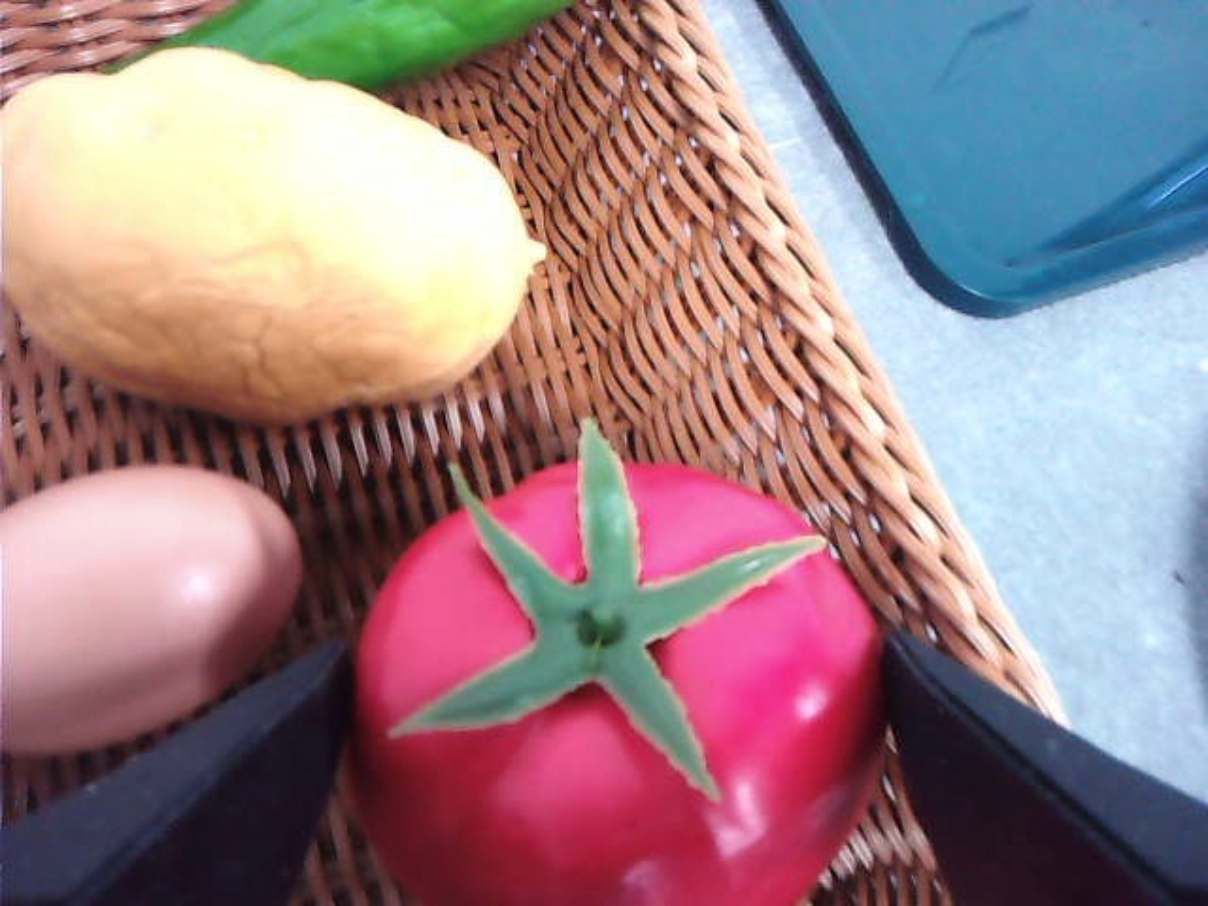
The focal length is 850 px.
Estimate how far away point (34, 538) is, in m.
0.133
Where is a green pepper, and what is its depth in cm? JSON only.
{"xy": [361, 29], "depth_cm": 17.7}
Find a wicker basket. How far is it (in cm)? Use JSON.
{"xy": [795, 397], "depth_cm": 16.0}
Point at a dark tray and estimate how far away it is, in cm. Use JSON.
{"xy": [1018, 133], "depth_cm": 26.5}
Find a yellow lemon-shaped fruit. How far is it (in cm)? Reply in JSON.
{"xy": [257, 225], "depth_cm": 14.0}
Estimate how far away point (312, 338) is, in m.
0.147
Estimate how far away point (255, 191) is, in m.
0.140
